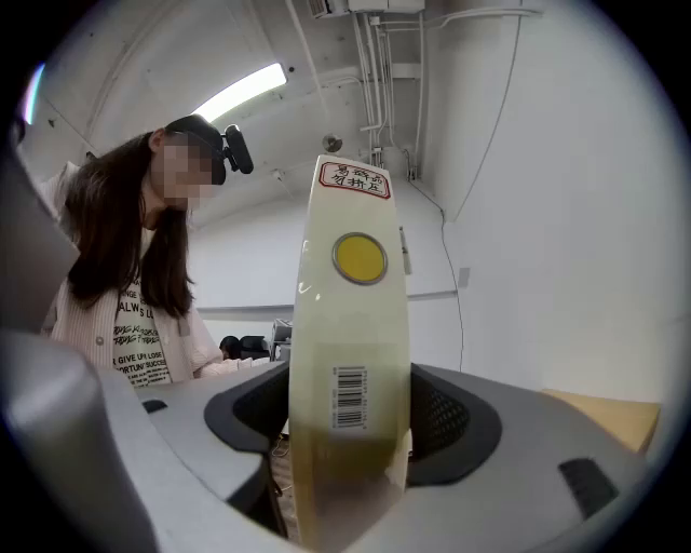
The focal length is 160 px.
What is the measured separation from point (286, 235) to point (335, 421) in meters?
1.949

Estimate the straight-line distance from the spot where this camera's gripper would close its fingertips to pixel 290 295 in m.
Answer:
1.552

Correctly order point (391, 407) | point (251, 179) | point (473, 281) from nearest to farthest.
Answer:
1. point (391, 407)
2. point (473, 281)
3. point (251, 179)

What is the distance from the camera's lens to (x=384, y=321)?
0.291ft

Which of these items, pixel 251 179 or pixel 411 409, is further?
pixel 251 179

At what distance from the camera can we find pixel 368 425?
6.9 centimetres

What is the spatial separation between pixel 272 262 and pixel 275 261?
42 millimetres

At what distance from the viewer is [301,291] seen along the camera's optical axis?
0.282ft

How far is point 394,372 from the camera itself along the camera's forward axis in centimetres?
8.1

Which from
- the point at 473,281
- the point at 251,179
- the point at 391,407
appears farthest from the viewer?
the point at 251,179

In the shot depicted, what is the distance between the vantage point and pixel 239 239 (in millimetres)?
1987

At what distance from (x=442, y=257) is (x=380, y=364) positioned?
1677mm

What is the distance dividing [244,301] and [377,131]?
2.341 m

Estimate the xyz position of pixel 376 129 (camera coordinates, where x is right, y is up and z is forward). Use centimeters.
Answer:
(31.1, 150.7, 132.0)

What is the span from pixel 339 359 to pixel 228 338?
185.4 centimetres

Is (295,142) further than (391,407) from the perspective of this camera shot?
Yes

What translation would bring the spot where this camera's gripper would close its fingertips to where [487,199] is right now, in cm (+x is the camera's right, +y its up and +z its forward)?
(98.6, 58.4, 74.7)

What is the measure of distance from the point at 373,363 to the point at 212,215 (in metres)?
3.353

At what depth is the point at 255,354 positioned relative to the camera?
1445mm

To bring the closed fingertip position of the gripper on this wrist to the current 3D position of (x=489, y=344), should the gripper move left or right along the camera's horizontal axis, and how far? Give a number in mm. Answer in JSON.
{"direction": "right", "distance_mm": 1040}

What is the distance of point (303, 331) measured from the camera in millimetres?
80

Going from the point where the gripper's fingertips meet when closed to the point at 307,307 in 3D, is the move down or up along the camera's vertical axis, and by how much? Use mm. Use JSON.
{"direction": "up", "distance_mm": 36}

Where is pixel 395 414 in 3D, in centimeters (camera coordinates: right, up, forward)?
(2.8, -7.8, 7.4)

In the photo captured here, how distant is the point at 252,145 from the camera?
1399mm

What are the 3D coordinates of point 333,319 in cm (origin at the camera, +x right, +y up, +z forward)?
(-0.7, -2.3, 8.4)

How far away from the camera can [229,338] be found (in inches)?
54.56

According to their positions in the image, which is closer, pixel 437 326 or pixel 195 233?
pixel 437 326
